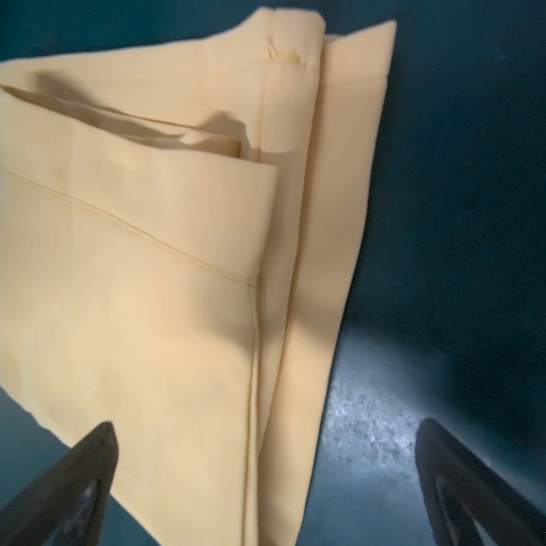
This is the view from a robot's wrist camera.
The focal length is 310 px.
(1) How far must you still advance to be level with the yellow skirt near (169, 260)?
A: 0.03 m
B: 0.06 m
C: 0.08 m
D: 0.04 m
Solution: B
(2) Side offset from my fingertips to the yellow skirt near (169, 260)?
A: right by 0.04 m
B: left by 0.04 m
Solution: B
